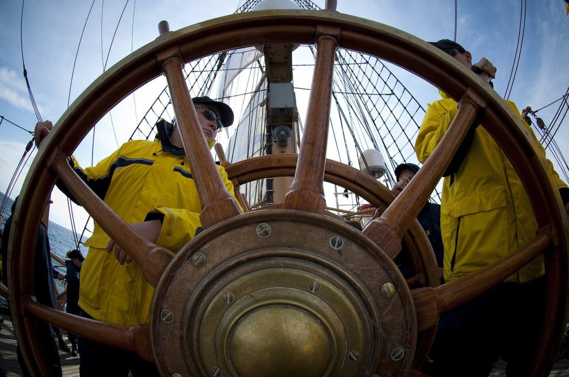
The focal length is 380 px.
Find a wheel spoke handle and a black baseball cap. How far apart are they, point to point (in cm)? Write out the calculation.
Wheel spoke handle: at (314, 130), depth ≈ 101.2 cm
Black baseball cap: at (220, 106), depth ≈ 192.4 cm
Offset across the image ≈ 47.9 cm
Depth offset = 192.4 − 101.2 = 91.2 cm
Distance = √(offset across the image² + depth offset²) = √(47.9² + 91.2²) = 103.0 cm
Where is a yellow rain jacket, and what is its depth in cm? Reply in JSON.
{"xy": [134, 201], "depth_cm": 146.0}
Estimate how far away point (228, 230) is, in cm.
92.5
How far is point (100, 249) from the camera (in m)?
1.386
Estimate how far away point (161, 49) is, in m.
1.127
